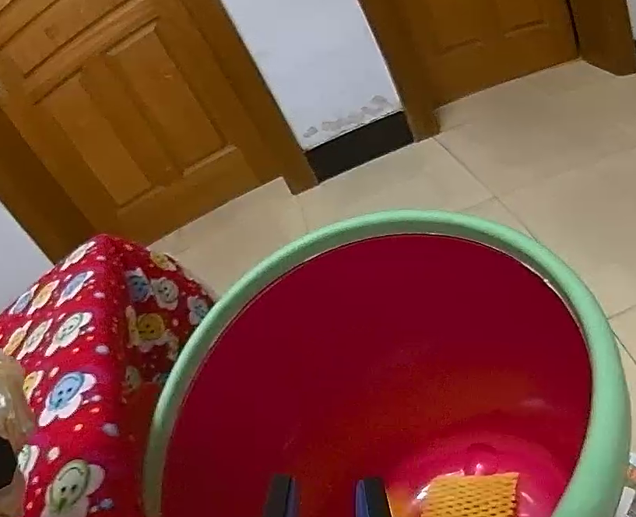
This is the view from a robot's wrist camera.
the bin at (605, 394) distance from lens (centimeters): 12.8
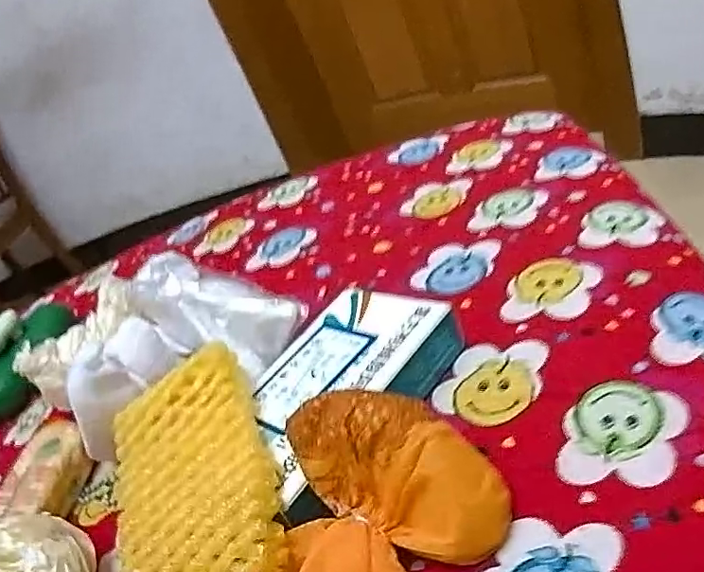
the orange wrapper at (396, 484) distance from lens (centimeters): 13.2
